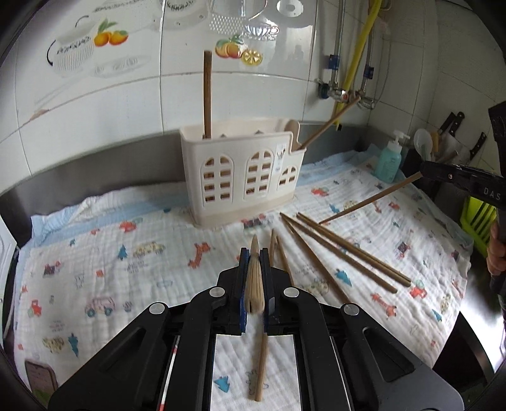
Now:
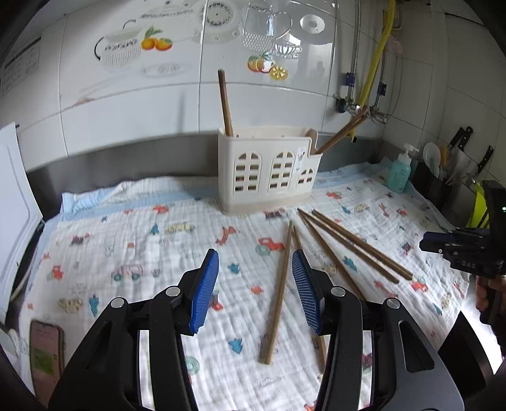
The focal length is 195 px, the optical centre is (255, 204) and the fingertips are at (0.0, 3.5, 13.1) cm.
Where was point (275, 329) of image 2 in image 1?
[263, 363]
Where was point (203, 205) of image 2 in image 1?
[172, 218]
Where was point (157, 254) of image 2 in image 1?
[127, 283]
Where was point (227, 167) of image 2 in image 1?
[193, 175]
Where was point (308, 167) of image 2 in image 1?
[290, 166]
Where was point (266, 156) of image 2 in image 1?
[238, 158]
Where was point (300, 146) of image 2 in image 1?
[279, 143]
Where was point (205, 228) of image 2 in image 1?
[175, 247]
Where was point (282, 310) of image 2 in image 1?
[269, 342]
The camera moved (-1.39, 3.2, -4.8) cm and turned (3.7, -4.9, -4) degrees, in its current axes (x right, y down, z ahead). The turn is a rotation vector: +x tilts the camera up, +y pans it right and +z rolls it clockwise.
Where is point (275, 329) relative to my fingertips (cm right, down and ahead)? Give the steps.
In image 1: (263, 363)
Lens distortion: too large to triangulate
Estimated depth ≈ 18.4 cm
Right of the camera ≈ 2.3 cm
Down from the camera ≈ 13.9 cm
From the fingertips = (right, down, depth) - fingertips = (2.3, 13.9, 18.4) - (0.0, 3.5, 13.1) = (2.3, 10.4, 5.3) cm
Would the fingertips close on that exact spot? no
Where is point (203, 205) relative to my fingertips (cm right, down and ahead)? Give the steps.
In image 1: (172, 218)
Lens distortion: small
Without the rotation = (172, 218) rotated by (-3.7, 4.9, 4) degrees = (189, 225)
Shift in y = 225 - 205 = 20 px
Pixels from centre = 225 - 204 = 21 px
Depth = (focal length · move down - pixels from centre · move ahead) / shift = (195 · 3.2 - 21 · (-4.8)) / 20 = (624 - (-100.8)) / 20 = 724.8 / 20 = 36.2 cm
Right of the camera ≈ -9.9 cm
Down from the camera ≈ 0.2 cm
From the fingertips = (right, down, depth) - fingertips = (-9.9, 0.2, 36.2) - (0.0, 3.5, 13.1) = (-9.9, -3.3, 23.1) cm
Would the fingertips close on that exact spot? no
